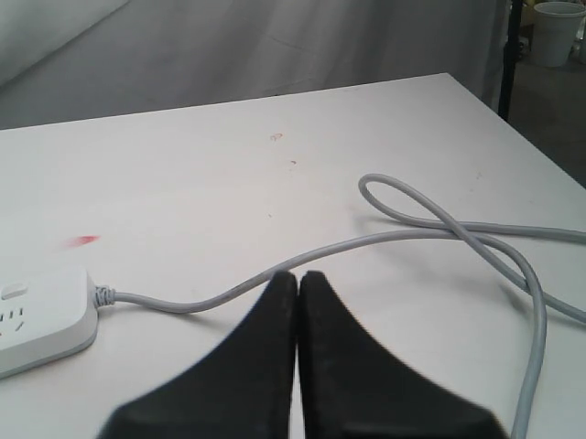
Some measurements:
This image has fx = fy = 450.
The camera sees the point at (570, 352) at a depth of 0.296 m.
Straight-line distance, the point at (570, 352) to the point at (111, 391): 0.302 m.
In terms of distance to the camera, between the white bucket at (558, 20) and the point at (229, 85) the larger belongs to the white bucket at (558, 20).
Comparing how far the point at (197, 77) and the point at (111, 391) are from the camera, the nearer is the point at (111, 391).
Between the point at (583, 49) and the point at (183, 385), the greater distance from the camera belongs to the point at (583, 49).
